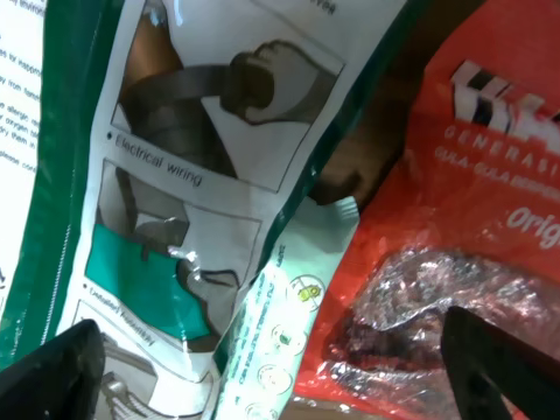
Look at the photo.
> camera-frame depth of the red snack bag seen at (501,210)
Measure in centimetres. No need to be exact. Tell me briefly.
11 centimetres.
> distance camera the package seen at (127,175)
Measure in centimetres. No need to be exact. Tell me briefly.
Close to 9 centimetres.
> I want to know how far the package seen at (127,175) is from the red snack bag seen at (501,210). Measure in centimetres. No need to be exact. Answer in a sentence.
I'd say 10 centimetres.
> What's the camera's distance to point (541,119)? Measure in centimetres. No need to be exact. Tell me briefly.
Roughly 11 centimetres from the viewpoint.
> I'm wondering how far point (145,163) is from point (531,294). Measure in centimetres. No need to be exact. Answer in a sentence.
The distance is about 12 centimetres.
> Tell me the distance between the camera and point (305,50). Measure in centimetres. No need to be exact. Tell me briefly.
9 centimetres.
